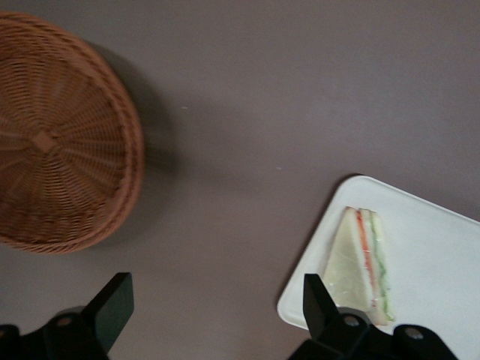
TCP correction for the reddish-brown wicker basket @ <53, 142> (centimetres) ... 24 left; 7 up
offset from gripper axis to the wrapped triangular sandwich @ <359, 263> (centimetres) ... 18 right; 10 down
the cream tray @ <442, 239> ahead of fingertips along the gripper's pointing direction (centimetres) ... 25
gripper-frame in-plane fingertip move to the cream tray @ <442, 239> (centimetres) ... 31 right; 7 down
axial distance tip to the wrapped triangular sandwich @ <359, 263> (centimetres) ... 23
